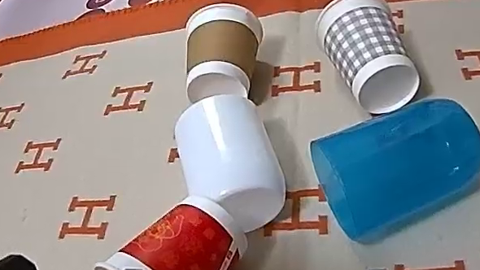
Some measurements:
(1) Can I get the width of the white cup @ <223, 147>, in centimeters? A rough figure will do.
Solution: Maybe 6 cm.
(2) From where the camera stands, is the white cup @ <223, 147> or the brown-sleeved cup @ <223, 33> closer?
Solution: The white cup is in front.
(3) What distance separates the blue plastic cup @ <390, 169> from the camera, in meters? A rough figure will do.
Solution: The depth is 0.29 m.
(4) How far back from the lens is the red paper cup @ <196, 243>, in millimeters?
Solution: 285 mm, roughly.
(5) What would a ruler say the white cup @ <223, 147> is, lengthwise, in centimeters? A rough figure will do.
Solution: My estimate is 10 cm.
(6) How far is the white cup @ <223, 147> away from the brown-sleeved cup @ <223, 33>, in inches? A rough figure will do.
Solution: About 5 in, straight-line.
